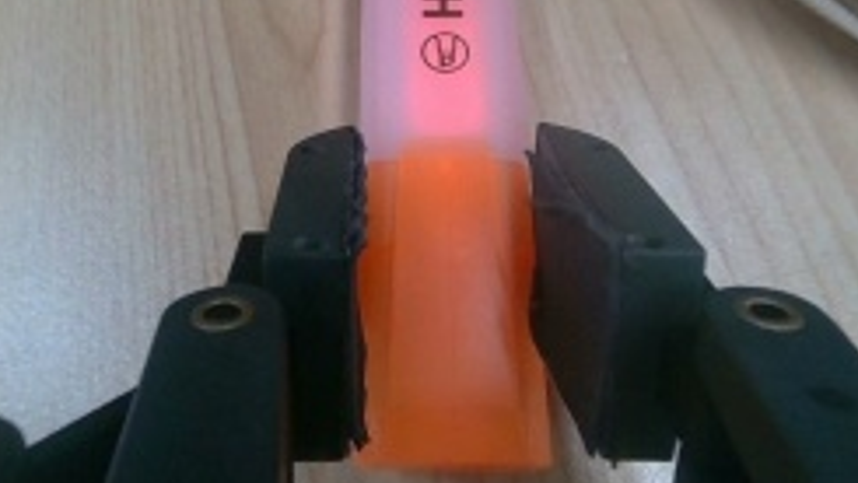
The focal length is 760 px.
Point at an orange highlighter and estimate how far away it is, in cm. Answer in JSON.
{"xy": [457, 379], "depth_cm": 7.5}
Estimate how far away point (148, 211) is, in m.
0.122
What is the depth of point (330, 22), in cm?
13.5
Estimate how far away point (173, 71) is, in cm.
13.3
